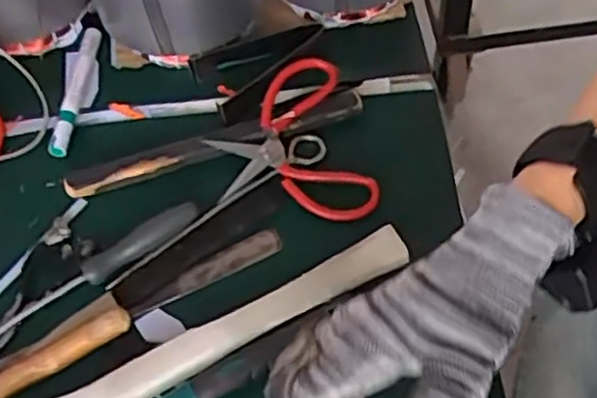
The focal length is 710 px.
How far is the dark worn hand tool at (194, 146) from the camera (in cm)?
62.1
